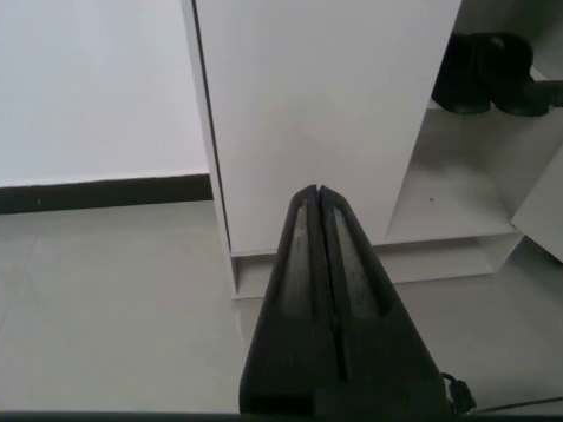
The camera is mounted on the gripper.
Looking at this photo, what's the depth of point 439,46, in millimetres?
~363 mm.
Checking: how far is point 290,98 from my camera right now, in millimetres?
~382 mm.
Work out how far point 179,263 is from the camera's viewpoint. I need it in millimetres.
~696 mm.
